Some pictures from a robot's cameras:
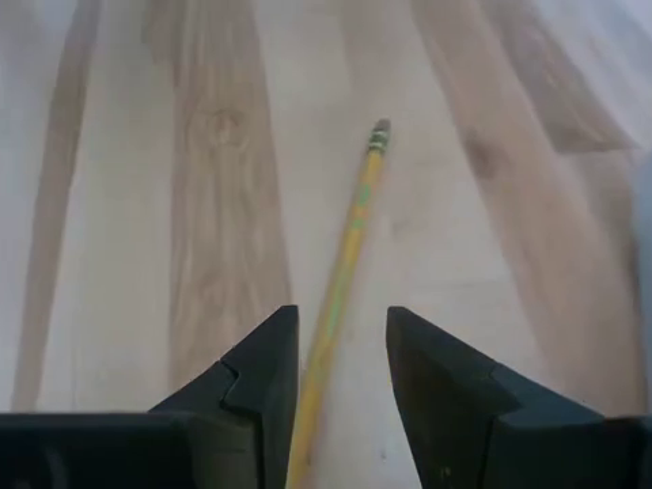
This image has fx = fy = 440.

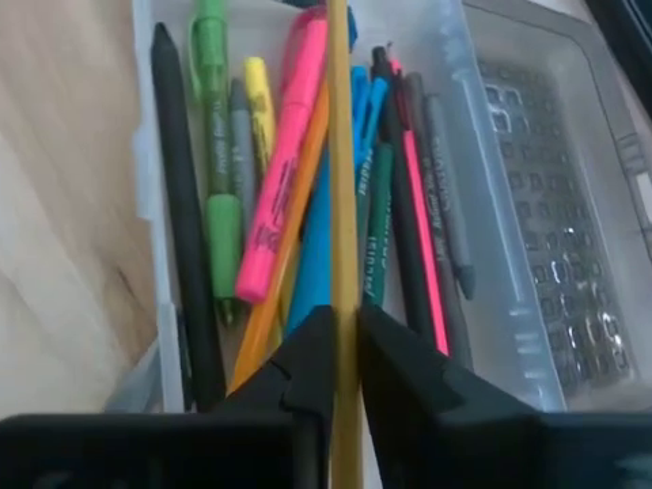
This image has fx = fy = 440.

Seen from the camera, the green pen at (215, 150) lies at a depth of 5.9 inches.
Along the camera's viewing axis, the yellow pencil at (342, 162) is 4.3 inches out.
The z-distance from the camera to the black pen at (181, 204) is 5.5 inches.
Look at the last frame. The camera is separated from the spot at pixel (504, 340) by 6.8 inches.
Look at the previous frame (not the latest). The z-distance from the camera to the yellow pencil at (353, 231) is 7.2 inches.
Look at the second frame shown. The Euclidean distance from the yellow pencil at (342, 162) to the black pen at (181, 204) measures 2.4 inches.
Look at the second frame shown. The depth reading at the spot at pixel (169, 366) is 4.2 inches.
